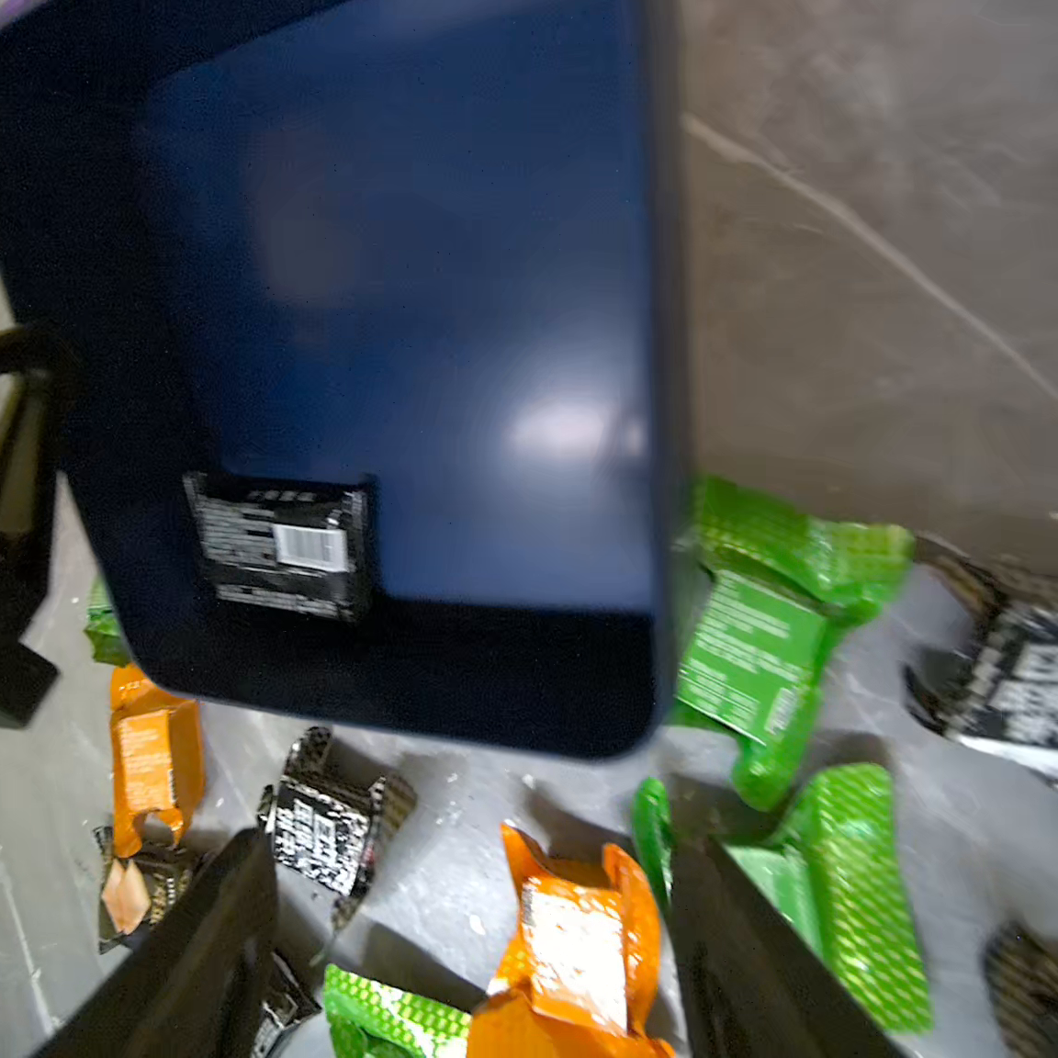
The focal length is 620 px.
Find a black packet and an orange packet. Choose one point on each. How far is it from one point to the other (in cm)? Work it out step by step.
Black packet: at (280, 532), depth ~ 24.0 cm
Orange packet: at (158, 738), depth ~ 28.4 cm
Gap in the image plane ~ 11.3 cm
Depth gap = 28.4 - 24.0 = 4.4 cm
Straight-line distance = sqrt(gap in the image plane**2 + depth gap**2) = sqrt(11.3**2 + 4.4**2) = 12.1 cm
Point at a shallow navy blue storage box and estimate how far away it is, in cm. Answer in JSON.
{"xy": [323, 179], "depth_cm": 20.3}
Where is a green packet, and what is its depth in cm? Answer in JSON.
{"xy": [825, 872], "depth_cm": 18.6}
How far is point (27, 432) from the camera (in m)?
0.18
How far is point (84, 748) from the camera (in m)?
0.33
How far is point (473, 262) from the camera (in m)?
0.19
